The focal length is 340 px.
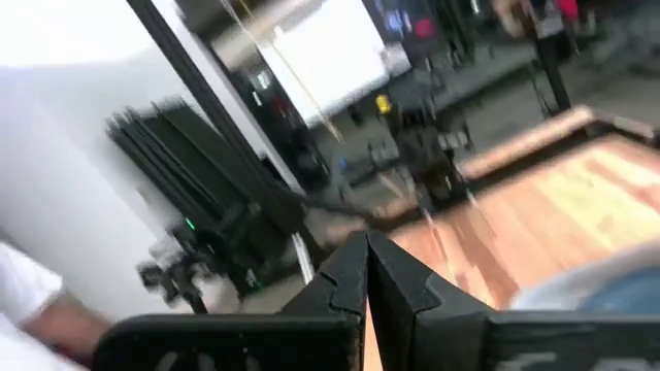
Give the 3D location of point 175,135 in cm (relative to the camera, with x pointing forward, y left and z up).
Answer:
(296.6, 143.1, 45.2)

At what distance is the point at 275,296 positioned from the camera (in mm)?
898

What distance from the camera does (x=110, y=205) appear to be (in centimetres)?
271.4

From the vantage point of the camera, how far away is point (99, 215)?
8.967 ft

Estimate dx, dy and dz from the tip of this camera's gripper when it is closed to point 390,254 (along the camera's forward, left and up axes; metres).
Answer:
(-0.024, -0.003, 0.001)

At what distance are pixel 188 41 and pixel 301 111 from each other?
4.715ft

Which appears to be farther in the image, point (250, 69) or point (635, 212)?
point (250, 69)

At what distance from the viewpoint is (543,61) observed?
254.9 centimetres

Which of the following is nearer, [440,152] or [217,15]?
[440,152]

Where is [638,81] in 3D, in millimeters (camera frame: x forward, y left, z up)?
(2498, -2289, 788)

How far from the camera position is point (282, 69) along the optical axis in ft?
10.350

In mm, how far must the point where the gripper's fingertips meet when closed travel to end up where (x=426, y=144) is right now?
514

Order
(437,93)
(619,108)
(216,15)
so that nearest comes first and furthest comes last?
(437,93) < (619,108) < (216,15)

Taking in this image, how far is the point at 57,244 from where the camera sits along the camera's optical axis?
9.133 feet

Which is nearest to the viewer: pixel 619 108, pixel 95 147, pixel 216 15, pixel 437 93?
pixel 437 93

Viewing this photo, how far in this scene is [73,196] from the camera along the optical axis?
8.766 ft

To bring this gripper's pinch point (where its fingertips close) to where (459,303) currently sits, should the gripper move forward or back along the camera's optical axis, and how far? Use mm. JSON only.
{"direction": "back", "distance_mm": 48}

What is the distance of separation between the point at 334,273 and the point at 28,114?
3.368 m

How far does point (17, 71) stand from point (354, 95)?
8.599ft

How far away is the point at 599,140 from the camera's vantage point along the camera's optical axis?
27.85 inches

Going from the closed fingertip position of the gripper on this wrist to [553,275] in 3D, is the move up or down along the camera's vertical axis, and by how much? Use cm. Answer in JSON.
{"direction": "down", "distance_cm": 11.5}

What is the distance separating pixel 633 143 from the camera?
25.37 inches

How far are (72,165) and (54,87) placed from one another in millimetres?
624

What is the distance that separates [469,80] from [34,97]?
3.022 m

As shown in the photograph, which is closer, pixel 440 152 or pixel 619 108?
pixel 440 152

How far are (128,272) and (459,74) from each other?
10.006ft

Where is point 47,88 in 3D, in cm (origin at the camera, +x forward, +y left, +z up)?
(254.1, 222.1, 75.5)
